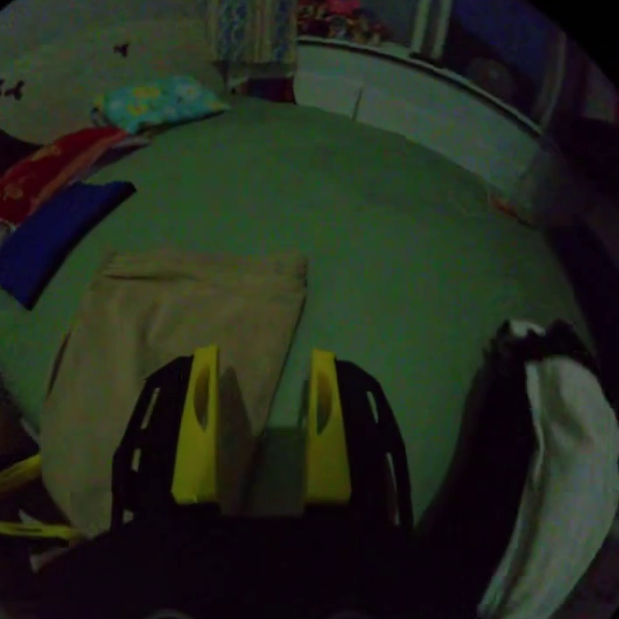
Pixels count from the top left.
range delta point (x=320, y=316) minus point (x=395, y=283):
-5.5 cm
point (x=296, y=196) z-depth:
51.8 cm
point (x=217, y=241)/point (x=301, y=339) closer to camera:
point (x=301, y=339)
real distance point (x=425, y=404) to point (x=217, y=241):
40.7 cm
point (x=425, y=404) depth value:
28.6 cm
